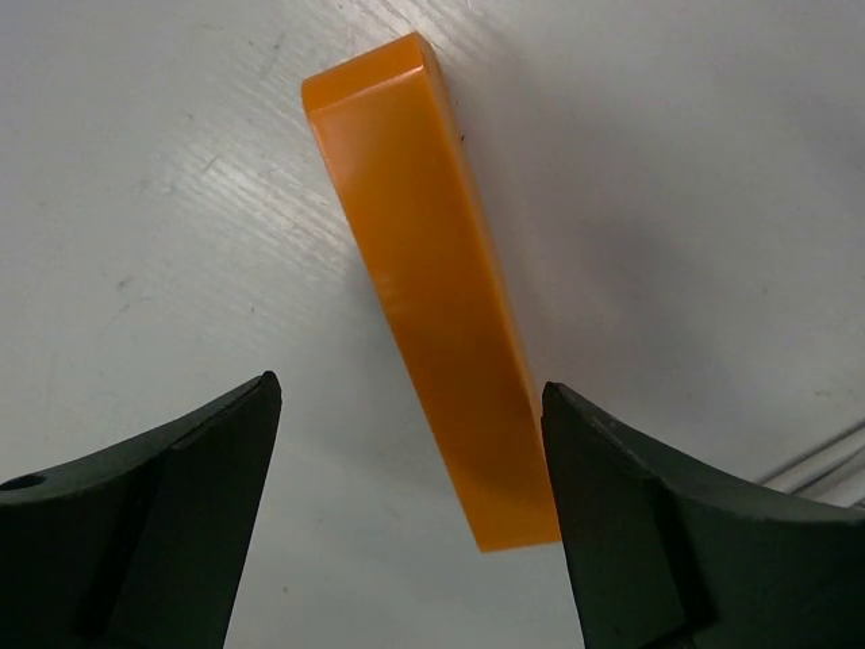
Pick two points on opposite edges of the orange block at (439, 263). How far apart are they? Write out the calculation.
Physical size: about 15.5 cm
Endpoints: (360, 57), (546, 541)
Apparent size = sqrt((546 - 360)^2 + (541 - 57)^2) = 519 px
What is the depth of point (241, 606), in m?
0.269
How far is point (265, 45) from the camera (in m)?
0.168
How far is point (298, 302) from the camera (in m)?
0.201
